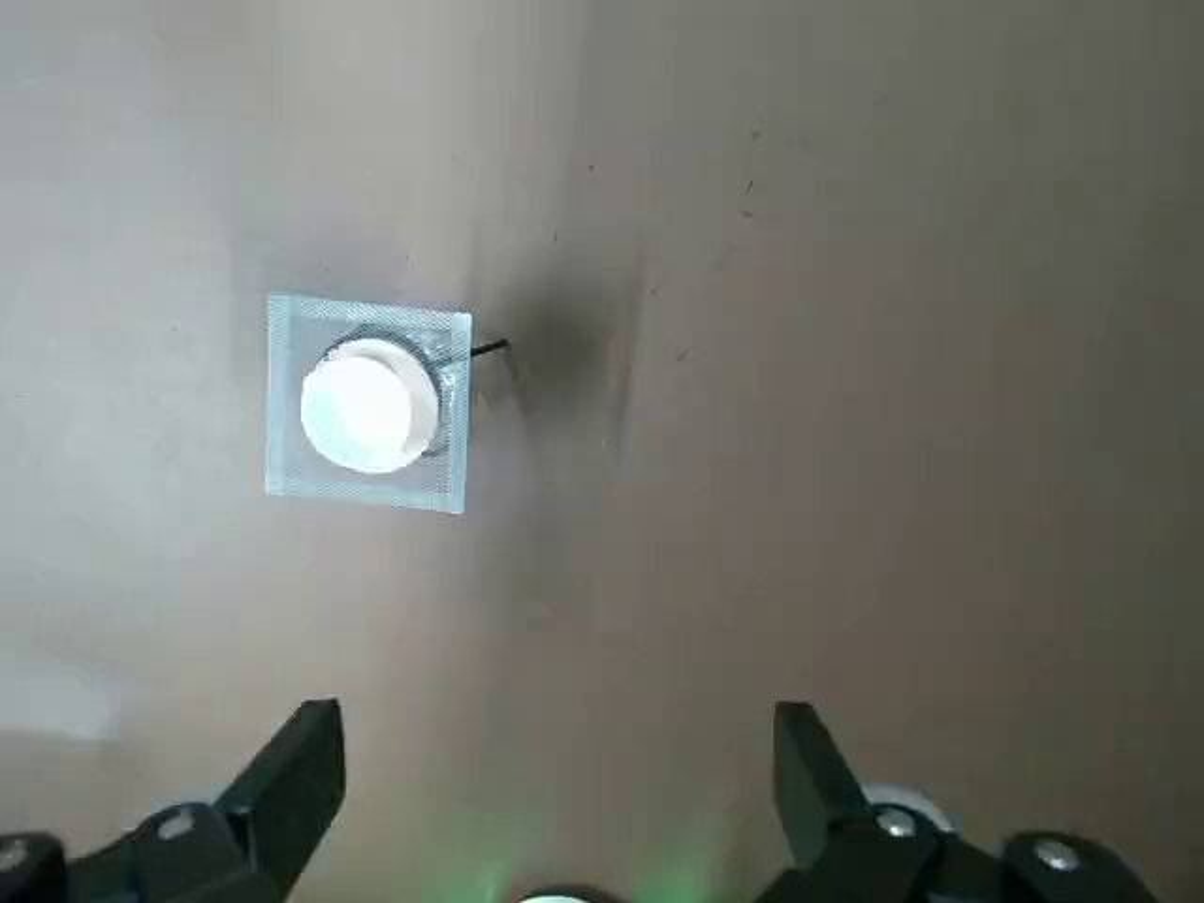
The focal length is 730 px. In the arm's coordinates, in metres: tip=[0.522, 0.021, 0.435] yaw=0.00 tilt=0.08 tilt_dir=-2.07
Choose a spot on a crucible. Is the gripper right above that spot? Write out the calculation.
Crucible: pixel (364, 405)
Spot straight below the gripper: (617, 420)
Error right in the image ≈ -0.146 m
Error up in the image ≈ 0.031 m
Image right, in the arm's axes = (cos(yaw), sin(yaw)) = (cos(0.00), sin(0.00)) = (1.000, 0.000)
Image up, in the arm's axes = (-sin(yaw), cos(yaw)) = (0.000, 1.000)
Move = error right × image right + error up × image up = -0.146 × (1.000, 0.000) + 0.031 × (0.000, 1.000) = (-0.146, 0.031) m
Target = tip + move = (0.522, 0.021) + (-0.146, 0.031) = (0.376, 0.052) m
Length of the move = √((-0.146)² + 0.031²) = 0.149 m
Lined up (within 0.02 m)? 0.149 ≥ 0.02, so no
